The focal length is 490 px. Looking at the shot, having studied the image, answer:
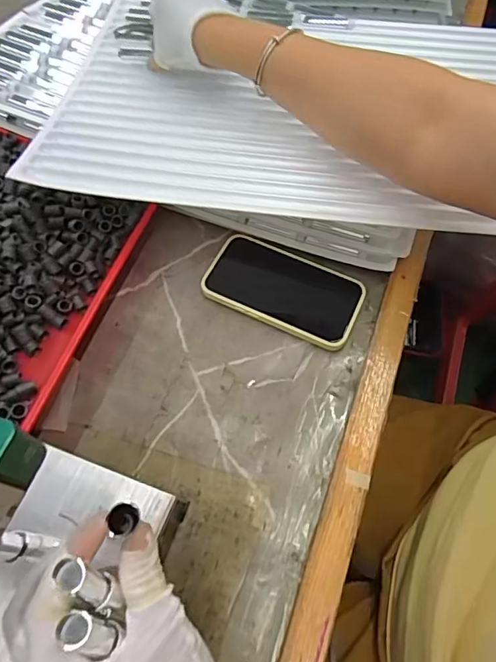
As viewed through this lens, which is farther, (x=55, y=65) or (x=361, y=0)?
(x=361, y=0)

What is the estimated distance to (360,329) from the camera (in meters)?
0.471

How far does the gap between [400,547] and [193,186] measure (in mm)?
366

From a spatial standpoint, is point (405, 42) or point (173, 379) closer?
point (173, 379)

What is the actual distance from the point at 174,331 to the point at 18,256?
0.510ft

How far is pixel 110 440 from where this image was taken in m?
0.446

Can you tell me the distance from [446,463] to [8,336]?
0.408m

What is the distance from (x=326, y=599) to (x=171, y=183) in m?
0.334

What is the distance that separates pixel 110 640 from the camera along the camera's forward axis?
269 millimetres

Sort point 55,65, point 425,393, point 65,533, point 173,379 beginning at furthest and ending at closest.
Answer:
point 425,393
point 55,65
point 173,379
point 65,533

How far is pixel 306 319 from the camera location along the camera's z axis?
0.571 metres

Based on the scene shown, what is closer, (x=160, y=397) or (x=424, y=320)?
(x=160, y=397)

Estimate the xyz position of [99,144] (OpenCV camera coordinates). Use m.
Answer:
(-0.135, -0.172, 0.451)

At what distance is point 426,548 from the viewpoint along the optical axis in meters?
0.420

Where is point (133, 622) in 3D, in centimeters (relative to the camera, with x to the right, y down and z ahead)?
(-5.2, 13.6, 27.2)

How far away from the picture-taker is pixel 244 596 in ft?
1.289

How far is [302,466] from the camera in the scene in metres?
0.423

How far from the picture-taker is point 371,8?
61.5cm

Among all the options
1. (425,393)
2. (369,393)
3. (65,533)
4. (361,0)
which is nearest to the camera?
(65,533)

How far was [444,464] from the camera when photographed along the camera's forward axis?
46.7 cm

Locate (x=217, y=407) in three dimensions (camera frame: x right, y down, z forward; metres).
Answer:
(-0.024, 0.063, 0.451)

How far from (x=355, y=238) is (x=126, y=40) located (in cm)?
32.9

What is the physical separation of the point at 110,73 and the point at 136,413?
0.342 meters
